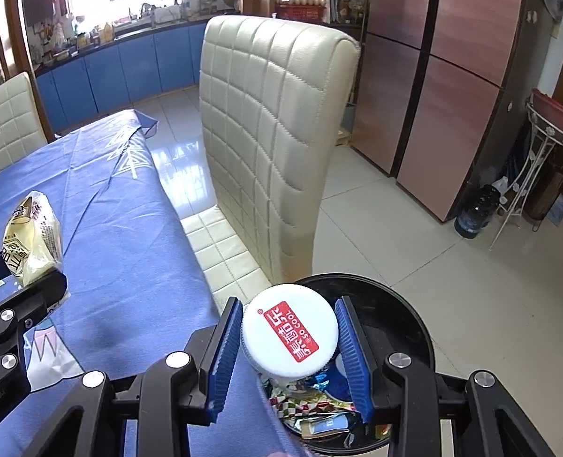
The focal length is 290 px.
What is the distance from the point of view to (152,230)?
0.320 meters

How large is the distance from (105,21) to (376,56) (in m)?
2.897

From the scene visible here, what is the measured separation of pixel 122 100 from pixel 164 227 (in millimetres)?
3037

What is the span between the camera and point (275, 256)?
501 mm

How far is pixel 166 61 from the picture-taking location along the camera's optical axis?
2.499 metres

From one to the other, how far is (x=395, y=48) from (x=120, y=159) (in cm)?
138.5

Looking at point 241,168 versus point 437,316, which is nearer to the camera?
point 241,168

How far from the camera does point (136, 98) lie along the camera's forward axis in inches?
103.11

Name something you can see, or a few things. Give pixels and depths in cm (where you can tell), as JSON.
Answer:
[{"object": "white plant stand", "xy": [537, 161]}, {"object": "floor", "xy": [539, 374]}, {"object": "black trash bin", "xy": [401, 311], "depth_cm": 33.1}]

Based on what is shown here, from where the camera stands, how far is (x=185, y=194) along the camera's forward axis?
1.587 meters

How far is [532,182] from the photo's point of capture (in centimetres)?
111.4

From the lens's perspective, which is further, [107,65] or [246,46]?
[107,65]

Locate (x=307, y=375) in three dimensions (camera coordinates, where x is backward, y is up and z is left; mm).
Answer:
(-100, -56, -10)

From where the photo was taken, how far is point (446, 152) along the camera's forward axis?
1.193 meters

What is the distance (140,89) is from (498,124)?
311.9 centimetres

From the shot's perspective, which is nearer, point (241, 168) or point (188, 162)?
point (241, 168)

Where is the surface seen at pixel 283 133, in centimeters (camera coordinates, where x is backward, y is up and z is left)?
(-33.7, 11.4, -0.2)

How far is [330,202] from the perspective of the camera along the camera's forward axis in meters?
1.493
